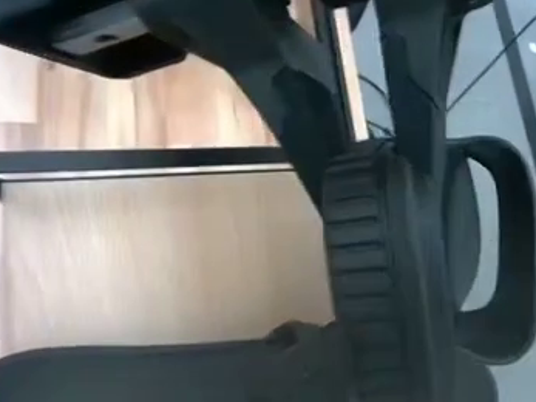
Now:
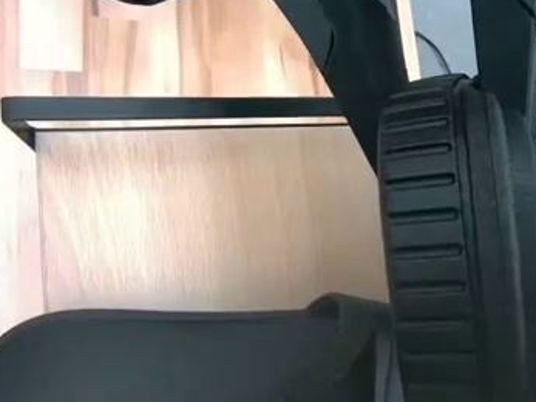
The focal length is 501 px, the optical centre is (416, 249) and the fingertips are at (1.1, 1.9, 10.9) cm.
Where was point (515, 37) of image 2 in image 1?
[420, 115]
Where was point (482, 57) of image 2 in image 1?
[398, 130]
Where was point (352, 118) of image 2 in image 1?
[300, 171]
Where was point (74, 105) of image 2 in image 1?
[43, 159]
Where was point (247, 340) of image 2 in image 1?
[211, 368]
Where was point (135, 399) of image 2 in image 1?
out of view
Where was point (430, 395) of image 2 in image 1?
[369, 383]
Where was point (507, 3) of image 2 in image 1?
[413, 90]
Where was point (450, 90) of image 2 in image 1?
[374, 154]
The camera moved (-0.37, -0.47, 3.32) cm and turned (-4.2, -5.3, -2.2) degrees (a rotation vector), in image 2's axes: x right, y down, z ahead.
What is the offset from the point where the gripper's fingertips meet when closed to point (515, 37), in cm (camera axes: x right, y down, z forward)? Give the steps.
Match in image 1: (420, 115)
Lens distortion: small
Without the rotation = (420, 115) rotated by (4.2, 5.3, 2.2) degrees = (473, 75)
Disparity in x = 473 − 515 = -42 px
Pixels from centre = 473 − 416 = 57 px
Depth = (focal length × move right − pixels from centre × move ahead) ÷ disparity = (501 × (-0.37) − 57 × 3.32) ÷ (-42) = (-185.37 − 189.24) ÷ (-42) = -374.61 ÷ (-42) = 8.9 cm
Right of the camera = (x − centre x) × depth ÷ focal length = (515 − 416) × 8.9 ÷ 501 = 1.8 cm
Down from the camera = (y − centre y) × depth ÷ focal length = (37 − 249) × 8.9 ÷ 501 = -3.8 cm
Offset = (right, down, depth) − fingertips = (1.8, -3.8, 8.9) − (1.1, 1.9, 10.9) = (0.7, -5.7, -2.0) cm
Between the fingers? no
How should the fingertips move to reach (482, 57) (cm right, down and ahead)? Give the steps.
Match in image 1: (398, 130)
Lens distortion: small
Without the rotation = (398, 130) rotated by (4.2, 5.3, 2.2) degrees = (450, 91)
Disparity in y = 91 − 57 = 34 px
Pixels from centre = 91 − 249 = -158 px
Depth = (focal length × move down − pixels from centre × move ahead) ÷ disparity = (501 × (-0.47) − (-158) × 3.32) ÷ 34 = (-235.47 − (-524.56)) ÷ 34 = 289.09 ÷ 34 = 8.5 cm
Right of the camera = (x − centre x) × depth ÷ focal length = (482 − 416) × 8.5 ÷ 501 = 1.1 cm
Down from the camera = (y − centre y) × depth ÷ focal length = (57 − 249) × 8.5 ÷ 501 = -3.3 cm
Offset = (right, down, depth) − fingertips = (1.1, -3.3, 8.5) − (1.1, 1.9, 10.9) = (0.0, -5.2, -2.4) cm
Between the fingers? no
